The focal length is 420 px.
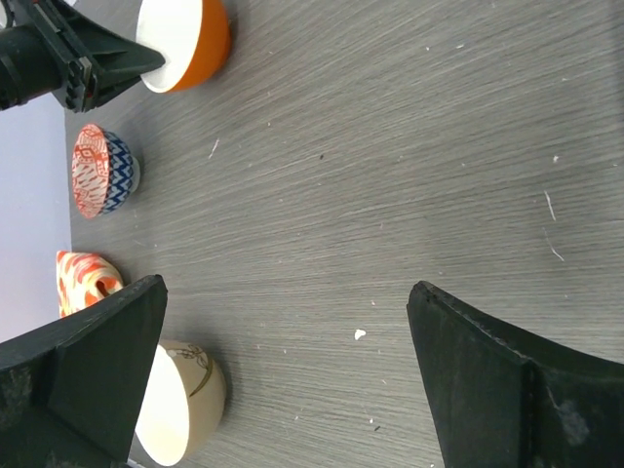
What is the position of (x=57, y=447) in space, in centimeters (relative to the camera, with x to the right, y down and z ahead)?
(-5.1, 4.2, 8.0)

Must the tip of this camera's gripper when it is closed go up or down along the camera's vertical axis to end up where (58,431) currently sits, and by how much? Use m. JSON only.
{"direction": "down", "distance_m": 0.020}

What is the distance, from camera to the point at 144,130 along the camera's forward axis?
0.525 m

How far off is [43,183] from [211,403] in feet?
1.975

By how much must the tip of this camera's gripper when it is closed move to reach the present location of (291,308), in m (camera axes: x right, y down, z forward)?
(-0.008, 0.043, 0.208)

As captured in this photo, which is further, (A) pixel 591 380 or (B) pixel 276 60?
(B) pixel 276 60

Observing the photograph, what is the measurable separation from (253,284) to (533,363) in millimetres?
326

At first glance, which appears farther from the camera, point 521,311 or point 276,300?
point 276,300

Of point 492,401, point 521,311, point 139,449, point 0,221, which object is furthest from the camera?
point 0,221

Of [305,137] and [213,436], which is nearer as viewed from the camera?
[305,137]

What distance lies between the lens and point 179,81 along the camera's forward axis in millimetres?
388

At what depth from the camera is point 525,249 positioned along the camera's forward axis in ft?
0.782

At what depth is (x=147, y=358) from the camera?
0.434 ft

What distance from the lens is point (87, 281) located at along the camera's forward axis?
53.4cm

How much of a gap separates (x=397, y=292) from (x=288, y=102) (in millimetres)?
183

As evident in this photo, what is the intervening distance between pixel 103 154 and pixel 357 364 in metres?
0.376

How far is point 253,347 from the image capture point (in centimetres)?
39.0

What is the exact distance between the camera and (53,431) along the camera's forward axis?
0.079 metres

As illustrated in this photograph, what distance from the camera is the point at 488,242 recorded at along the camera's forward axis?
0.823 ft

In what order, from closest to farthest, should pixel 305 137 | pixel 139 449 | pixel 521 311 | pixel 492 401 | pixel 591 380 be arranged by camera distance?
pixel 591 380, pixel 492 401, pixel 521 311, pixel 305 137, pixel 139 449

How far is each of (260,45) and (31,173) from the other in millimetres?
588

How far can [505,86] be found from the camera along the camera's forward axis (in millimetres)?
245

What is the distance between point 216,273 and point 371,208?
0.639 feet

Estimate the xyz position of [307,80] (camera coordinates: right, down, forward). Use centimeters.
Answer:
(-0.4, -12.5, 34.4)

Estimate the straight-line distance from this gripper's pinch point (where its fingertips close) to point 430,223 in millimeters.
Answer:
154

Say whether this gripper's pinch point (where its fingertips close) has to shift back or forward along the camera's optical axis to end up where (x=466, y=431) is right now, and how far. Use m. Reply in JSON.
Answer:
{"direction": "back", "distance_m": 0.046}

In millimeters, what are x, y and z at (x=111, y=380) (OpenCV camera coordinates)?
(-51, 38, 105)
